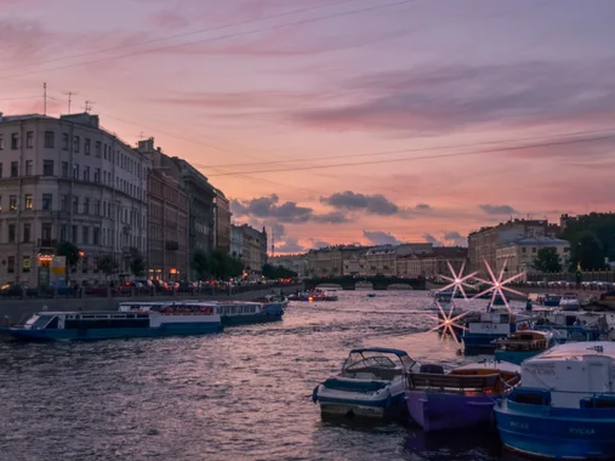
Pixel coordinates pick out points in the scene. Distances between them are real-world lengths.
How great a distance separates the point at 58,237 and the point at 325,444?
57.2 m

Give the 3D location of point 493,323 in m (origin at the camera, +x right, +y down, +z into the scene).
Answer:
(11.95, 5.98, 51.64)

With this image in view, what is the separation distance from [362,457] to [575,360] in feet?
20.3

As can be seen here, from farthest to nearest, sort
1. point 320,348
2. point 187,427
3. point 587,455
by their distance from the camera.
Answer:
1. point 320,348
2. point 187,427
3. point 587,455

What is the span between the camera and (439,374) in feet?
80.5

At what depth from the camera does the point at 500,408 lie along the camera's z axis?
69.1 ft

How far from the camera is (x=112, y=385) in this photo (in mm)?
32657

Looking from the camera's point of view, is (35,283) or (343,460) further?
(35,283)

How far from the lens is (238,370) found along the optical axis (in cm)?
3777

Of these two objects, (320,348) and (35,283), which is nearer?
(320,348)

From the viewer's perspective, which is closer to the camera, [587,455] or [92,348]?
[587,455]

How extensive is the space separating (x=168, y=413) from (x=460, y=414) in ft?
32.0

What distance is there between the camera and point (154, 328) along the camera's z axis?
59.6 m

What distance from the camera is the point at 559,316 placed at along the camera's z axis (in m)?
56.4

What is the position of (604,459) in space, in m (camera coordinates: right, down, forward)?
(7.21, 5.55, 19.46)

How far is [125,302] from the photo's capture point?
6619 centimetres

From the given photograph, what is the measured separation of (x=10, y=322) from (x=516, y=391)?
42.7 m

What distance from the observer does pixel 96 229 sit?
79421 millimetres

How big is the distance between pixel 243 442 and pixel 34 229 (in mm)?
56388

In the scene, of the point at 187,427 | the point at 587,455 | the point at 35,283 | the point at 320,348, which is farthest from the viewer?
the point at 35,283

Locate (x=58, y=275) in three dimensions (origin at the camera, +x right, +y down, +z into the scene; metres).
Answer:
(-22.74, 4.16, 73.16)

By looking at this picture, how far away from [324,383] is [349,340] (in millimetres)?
29770

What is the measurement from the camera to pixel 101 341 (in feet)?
178
